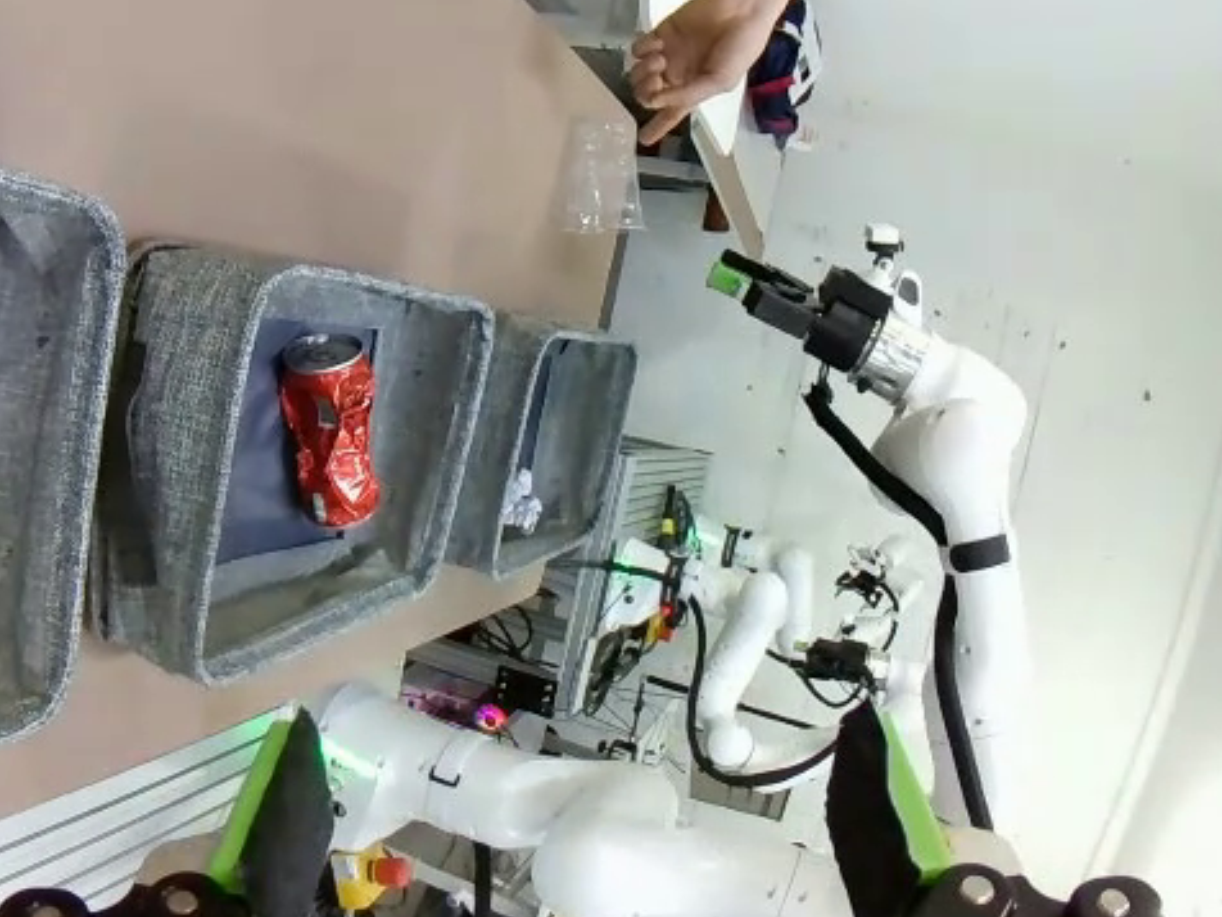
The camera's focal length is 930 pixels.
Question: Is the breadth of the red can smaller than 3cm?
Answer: no

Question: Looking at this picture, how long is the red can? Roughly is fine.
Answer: 13cm

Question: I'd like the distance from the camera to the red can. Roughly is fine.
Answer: 55cm

